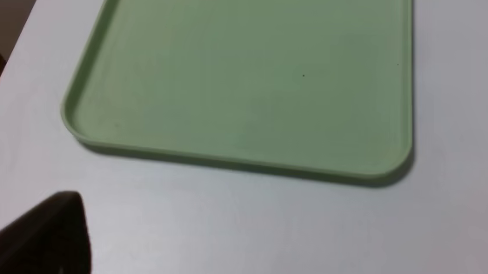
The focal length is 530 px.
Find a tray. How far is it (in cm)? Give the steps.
Position in the image: (250, 43)
Endpoints: (93, 31), (411, 31)
Apparent size = 411 − 93 = 318 px
Real size ≈ 27.5 cm
Depth = focal length × real size / apparent size = 530 × 27.5 / 318 = 45.8 cm
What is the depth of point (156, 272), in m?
0.351
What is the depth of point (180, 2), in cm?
48.7
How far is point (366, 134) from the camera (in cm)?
40.5
